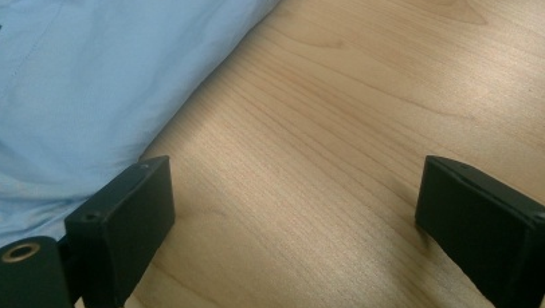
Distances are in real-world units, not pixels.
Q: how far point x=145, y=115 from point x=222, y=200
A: 4.0 centimetres
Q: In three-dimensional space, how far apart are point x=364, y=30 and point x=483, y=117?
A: 6.7 centimetres
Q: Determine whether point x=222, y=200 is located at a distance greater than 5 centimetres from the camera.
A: Yep
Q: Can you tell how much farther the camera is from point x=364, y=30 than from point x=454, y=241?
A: 7.1 centimetres
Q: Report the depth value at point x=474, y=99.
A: 12.4 centimetres
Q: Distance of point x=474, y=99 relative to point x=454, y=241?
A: 7.9 centimetres
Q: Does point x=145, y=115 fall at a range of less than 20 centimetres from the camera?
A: Yep
